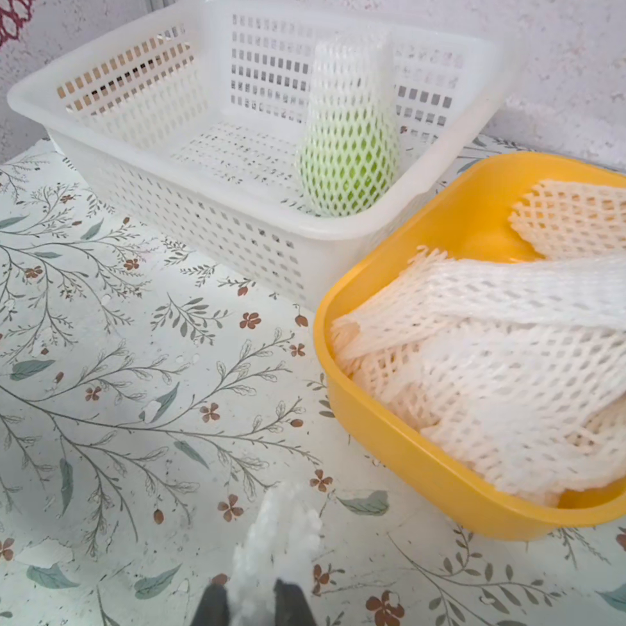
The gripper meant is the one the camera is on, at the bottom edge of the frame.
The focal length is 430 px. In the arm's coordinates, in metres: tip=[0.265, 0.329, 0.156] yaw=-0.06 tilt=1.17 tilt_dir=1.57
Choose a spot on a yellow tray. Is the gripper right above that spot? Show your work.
Yellow tray: at (461, 225)
Spot straight below the gripper: (255, 611)
Gap right in the picture ~ 0.140 m
Gap up in the picture ~ 0.262 m
Picture right, in the arm's axes = (cos(yaw), sin(yaw)) = (cos(-0.06), sin(-0.06)) = (0.998, -0.060)
Picture up, in the arm's axes = (-sin(yaw), cos(yaw)) = (0.060, 0.998)
Move = gap right * picture right + gap up * picture up = 0.140 * (0.998, -0.060) + 0.262 * (0.060, 0.998) = (0.155, 0.253) m
New position = tip + move = (0.265, 0.329) + (0.155, 0.253) = (0.420, 0.582) m
Distance to move = sqrt(0.155**2 + 0.253**2) = 0.297 m
Lined up (within 0.02 m)? 0.297 >= 0.02, so no
